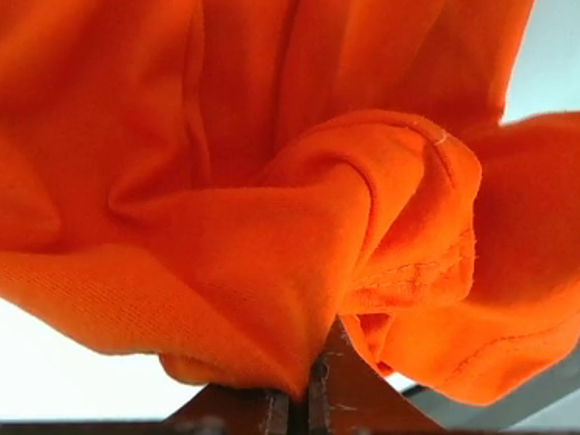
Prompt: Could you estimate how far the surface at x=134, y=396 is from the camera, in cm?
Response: 25.5 cm or so.

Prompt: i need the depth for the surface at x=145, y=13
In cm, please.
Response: About 15.5 cm from the camera.

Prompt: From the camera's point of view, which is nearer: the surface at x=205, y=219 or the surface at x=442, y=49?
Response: The surface at x=205, y=219 is closer to the camera.

